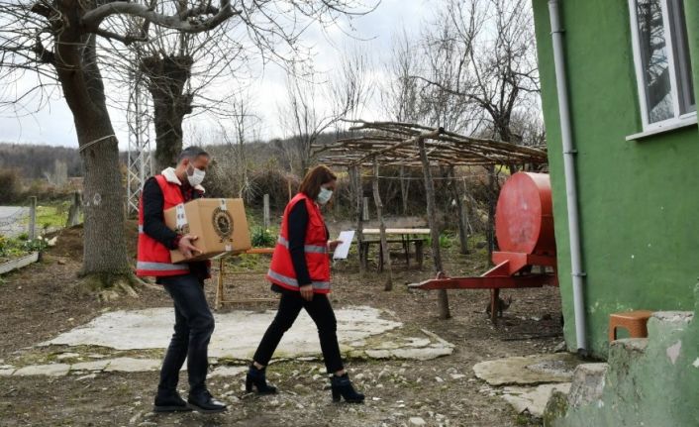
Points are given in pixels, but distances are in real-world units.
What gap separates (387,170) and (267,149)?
8161 mm

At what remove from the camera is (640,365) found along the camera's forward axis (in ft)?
9.30

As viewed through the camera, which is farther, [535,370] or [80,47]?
[80,47]

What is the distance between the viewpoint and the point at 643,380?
2807 millimetres

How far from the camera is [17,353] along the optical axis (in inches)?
247

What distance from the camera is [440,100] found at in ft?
66.2

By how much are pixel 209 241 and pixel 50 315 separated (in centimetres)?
575

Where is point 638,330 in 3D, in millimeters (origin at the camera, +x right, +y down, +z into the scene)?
(2131, 863, 4406)

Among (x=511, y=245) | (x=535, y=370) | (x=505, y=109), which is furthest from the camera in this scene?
(x=505, y=109)

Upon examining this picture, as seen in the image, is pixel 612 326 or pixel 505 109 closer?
pixel 612 326

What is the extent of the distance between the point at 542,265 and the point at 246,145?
20758 mm

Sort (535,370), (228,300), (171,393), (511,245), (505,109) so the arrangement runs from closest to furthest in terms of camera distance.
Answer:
(171,393), (535,370), (511,245), (228,300), (505,109)

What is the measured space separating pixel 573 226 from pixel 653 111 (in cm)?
133

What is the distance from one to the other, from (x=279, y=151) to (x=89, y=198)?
17341 millimetres

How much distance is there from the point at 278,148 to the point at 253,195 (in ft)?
10.9

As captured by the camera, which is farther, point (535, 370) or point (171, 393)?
point (535, 370)

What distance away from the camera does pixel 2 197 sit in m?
32.3

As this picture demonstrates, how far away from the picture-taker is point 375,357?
5820mm

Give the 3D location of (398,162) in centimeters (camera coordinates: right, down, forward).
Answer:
(98, -101, 1196)

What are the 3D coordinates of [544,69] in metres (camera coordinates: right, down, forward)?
(1.96, -1.44, 6.00)

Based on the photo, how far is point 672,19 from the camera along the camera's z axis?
446cm

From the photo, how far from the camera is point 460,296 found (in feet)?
34.3

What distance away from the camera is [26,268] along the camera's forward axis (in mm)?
11898
